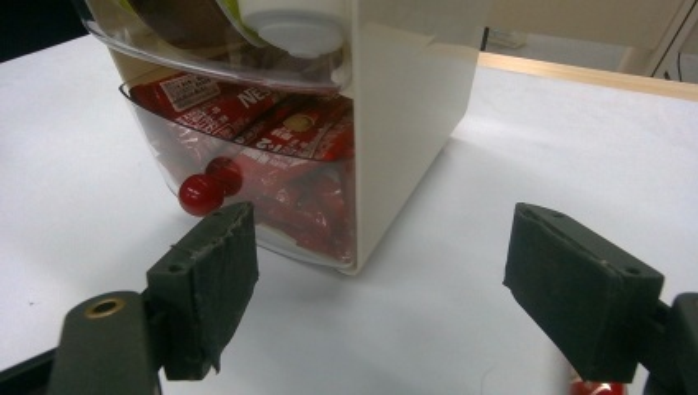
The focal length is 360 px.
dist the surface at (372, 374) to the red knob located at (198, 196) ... 10.0 centimeters
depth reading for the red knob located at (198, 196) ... 14.0 centimeters
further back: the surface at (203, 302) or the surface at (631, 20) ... the surface at (631, 20)
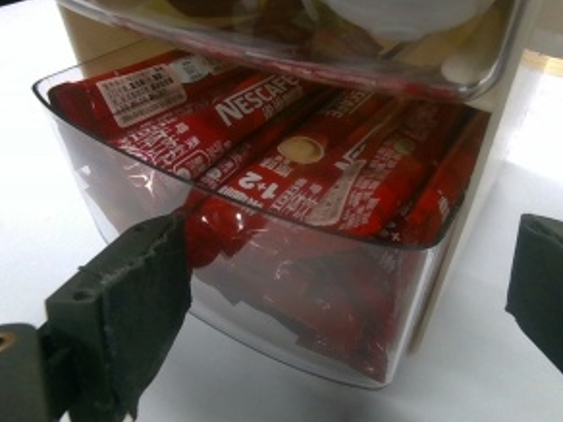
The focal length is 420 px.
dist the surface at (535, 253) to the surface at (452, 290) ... 8.6 centimeters
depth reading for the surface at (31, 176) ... 22.8 centimeters
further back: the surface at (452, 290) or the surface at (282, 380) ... the surface at (452, 290)
